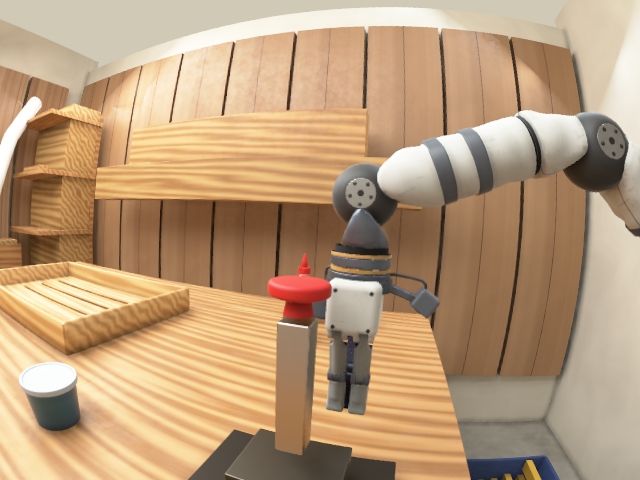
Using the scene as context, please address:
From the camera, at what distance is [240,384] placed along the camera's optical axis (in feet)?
1.84

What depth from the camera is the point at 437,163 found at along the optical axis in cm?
27.0

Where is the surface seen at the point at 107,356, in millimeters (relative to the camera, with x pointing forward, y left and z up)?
(567, 476, -261)

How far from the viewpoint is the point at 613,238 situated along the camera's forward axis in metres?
1.05

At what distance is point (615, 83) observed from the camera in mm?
909

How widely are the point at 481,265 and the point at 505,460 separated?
931mm

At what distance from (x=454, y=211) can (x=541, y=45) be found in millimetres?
1171

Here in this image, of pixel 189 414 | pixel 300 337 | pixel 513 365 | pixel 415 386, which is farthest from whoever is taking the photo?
pixel 513 365

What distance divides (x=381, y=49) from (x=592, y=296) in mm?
1735

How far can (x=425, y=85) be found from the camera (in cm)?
145.9

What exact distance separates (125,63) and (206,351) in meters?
2.61

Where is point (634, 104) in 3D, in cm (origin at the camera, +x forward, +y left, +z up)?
(80.1, -137.3, 59.2)

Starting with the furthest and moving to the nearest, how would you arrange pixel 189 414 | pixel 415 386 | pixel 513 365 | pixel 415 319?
1. pixel 513 365
2. pixel 415 319
3. pixel 415 386
4. pixel 189 414

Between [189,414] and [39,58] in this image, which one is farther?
[39,58]

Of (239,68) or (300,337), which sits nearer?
(300,337)

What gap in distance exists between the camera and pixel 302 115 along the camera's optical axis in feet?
4.53

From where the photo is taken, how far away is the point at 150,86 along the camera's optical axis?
188.7 cm

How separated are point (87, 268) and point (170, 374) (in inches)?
36.19

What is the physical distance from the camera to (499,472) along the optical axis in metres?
0.76

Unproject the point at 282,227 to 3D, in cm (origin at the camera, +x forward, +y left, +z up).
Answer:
(167.4, 19.9, 6.6)

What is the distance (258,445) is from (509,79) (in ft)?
6.10

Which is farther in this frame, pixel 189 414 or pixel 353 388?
pixel 189 414

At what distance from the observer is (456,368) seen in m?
1.48
